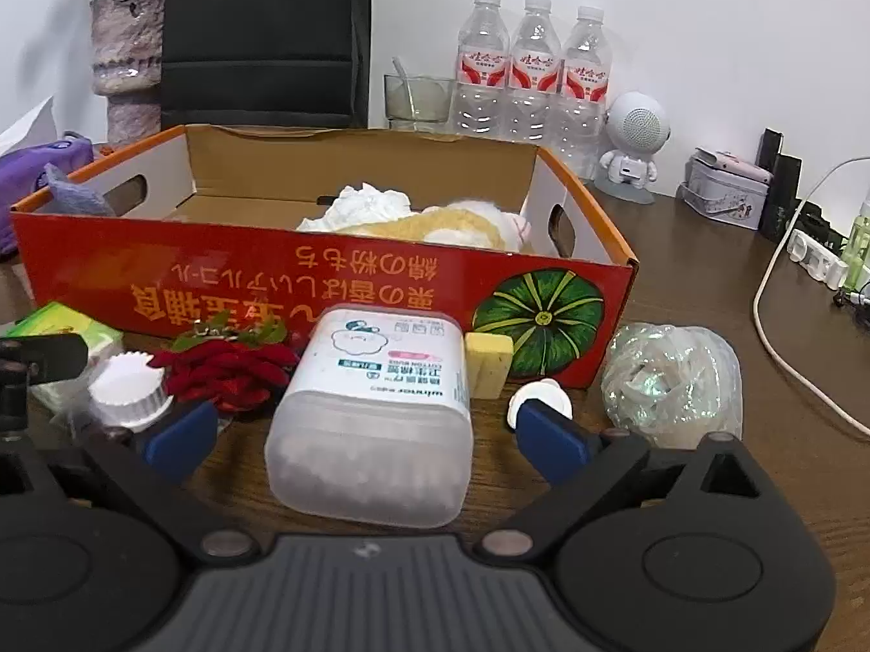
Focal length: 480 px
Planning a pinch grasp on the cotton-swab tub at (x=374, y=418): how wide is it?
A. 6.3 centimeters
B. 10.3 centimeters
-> A
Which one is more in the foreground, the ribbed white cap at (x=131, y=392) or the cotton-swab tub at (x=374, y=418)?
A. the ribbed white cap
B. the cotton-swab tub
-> B
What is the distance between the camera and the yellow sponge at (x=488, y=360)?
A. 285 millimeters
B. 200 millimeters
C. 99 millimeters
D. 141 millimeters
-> B
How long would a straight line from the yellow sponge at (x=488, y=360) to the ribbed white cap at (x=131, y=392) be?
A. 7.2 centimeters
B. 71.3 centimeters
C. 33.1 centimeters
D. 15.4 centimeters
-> D
